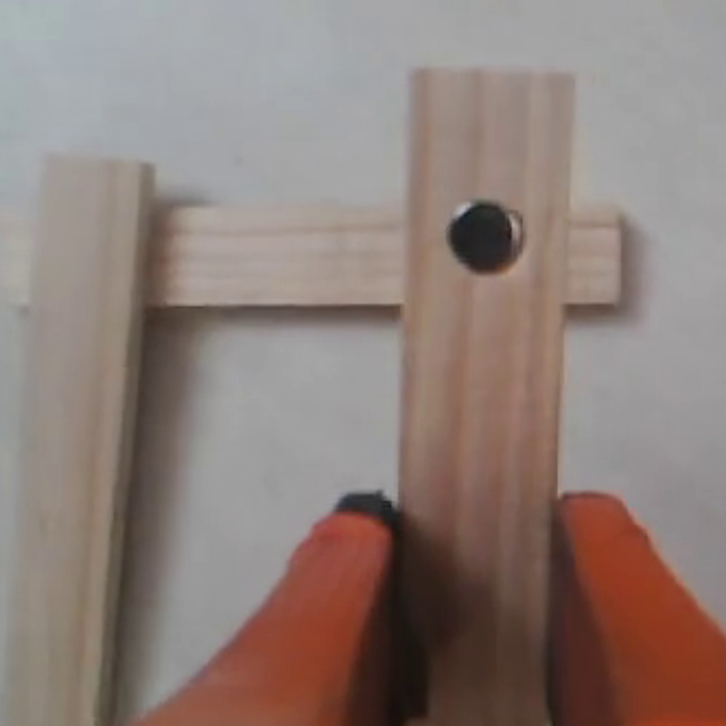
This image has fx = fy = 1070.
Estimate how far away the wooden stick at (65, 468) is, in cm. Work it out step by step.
Physical size ≈ 1.7 cm
Edges: (21, 465), (126, 473)
Size in the image = √((126 − 21)² + (473 − 465)²) = 105 px
Depth = focal length × physical size ÷ size in the image = 1070 × 1.7 ÷ 105 = 17.3 cm
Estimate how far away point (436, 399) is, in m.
0.105
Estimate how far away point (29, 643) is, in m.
0.184
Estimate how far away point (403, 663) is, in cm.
8.1
